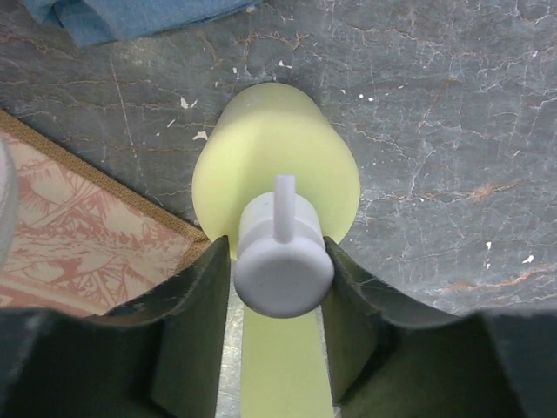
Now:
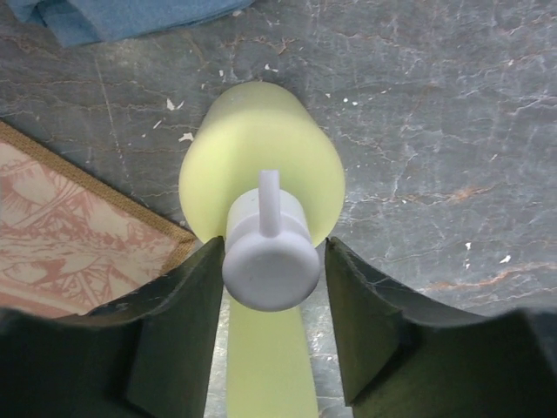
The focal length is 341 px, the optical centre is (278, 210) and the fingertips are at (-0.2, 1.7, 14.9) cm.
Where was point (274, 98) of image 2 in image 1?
[289, 100]
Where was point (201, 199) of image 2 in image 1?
[214, 202]
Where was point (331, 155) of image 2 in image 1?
[346, 157]
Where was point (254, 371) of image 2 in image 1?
[269, 373]
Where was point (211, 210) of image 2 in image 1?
[224, 212]
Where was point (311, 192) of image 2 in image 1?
[325, 195]
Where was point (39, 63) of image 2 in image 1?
[56, 63]
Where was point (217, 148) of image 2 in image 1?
[231, 150]
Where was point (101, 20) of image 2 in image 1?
[115, 19]
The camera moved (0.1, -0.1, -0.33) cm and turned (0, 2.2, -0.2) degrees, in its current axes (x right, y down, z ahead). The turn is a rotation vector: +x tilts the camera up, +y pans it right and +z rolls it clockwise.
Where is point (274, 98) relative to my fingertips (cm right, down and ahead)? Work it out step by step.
Match in image 1: (289, 100)
Lens distortion: small
With the camera's turn undone = (289, 100) rotated by (0, -2.2, 0.2) degrees = (276, 100)
Shift in x = 276 - 274 = 2 px, too small to triangulate
Depth ≈ 17.6 cm
Right of the camera = (x - centre x) × depth / focal length = (274 - 278) × 17.6 / 341 = -0.2 cm
Down from the camera = (y - centre y) × depth / focal length = (98 - 210) × 17.6 / 341 = -5.8 cm
From the fingertips = (right, down, depth) - fingertips = (-0.2, -5.8, 17.6) - (-0.2, 1.7, 14.9) = (0.0, -7.5, 2.7) cm
Between the fingers? no
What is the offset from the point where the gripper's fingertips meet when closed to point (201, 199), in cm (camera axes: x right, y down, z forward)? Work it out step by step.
Match in image 1: (214, 202)
Lens distortion: small
With the camera's turn undone = (214, 202) rotated by (0, -2.2, 0.2) degrees = (200, 202)
Shift in y = 202 - 199 = 3 px, too small to triangulate
Depth ≈ 15.4 cm
Right of the camera = (x - centre x) × depth / focal length = (201 - 278) × 15.4 / 341 = -3.5 cm
Down from the camera = (y - centre y) × depth / focal length = (199 - 210) × 15.4 / 341 = -0.5 cm
From the fingertips = (right, down, depth) - fingertips = (-3.5, -0.5, 15.4) - (-0.2, 1.7, 14.9) = (-3.3, -2.2, 0.5) cm
Between the fingers? no
